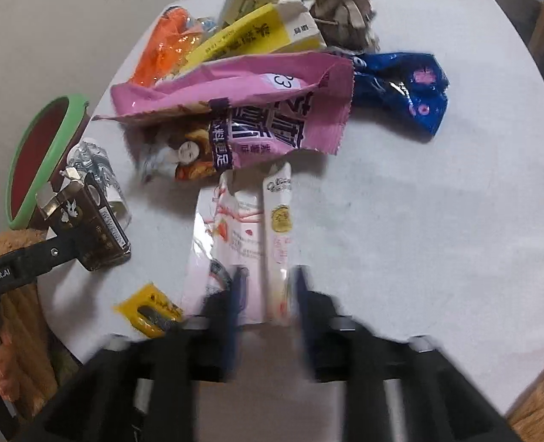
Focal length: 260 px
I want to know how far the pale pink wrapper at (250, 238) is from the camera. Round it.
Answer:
16 cm
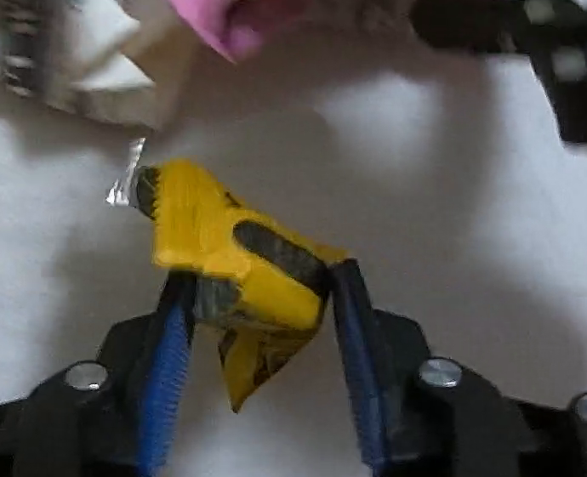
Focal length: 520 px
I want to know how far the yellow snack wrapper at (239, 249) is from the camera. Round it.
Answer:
10 cm
